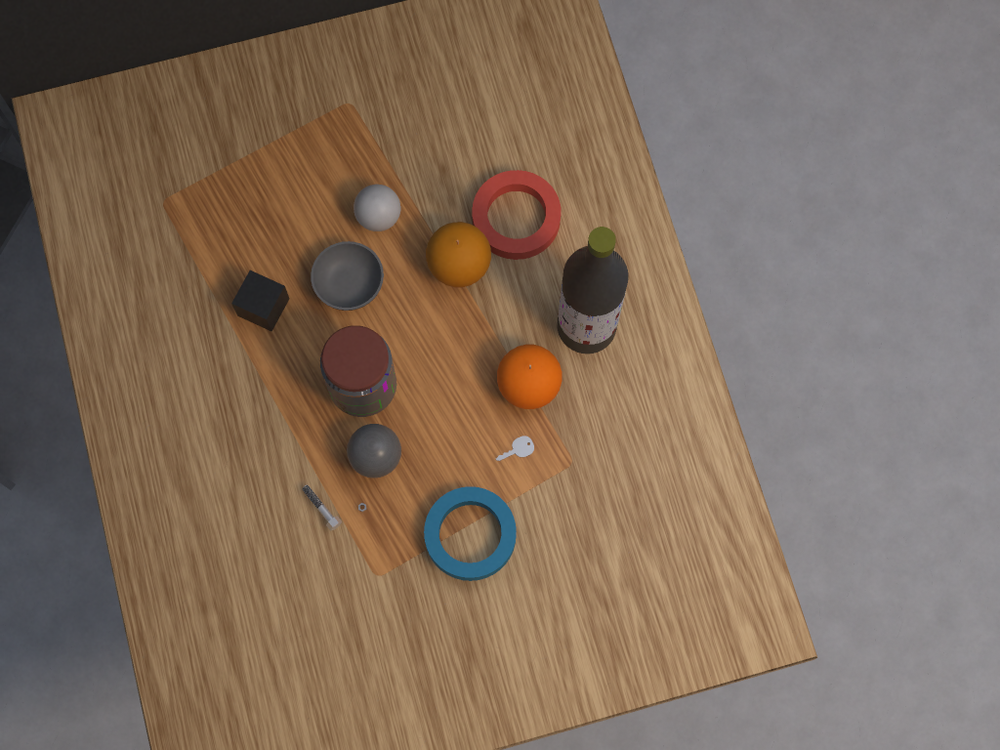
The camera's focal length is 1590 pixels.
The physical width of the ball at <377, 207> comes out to six centimetres.
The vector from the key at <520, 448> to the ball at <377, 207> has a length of thirty-five centimetres.
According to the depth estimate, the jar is one hundred eighty-eight centimetres from the camera.
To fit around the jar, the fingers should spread eight centimetres.
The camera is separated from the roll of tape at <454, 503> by one hundred ninety-three centimetres.
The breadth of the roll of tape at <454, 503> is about eleven centimetres.
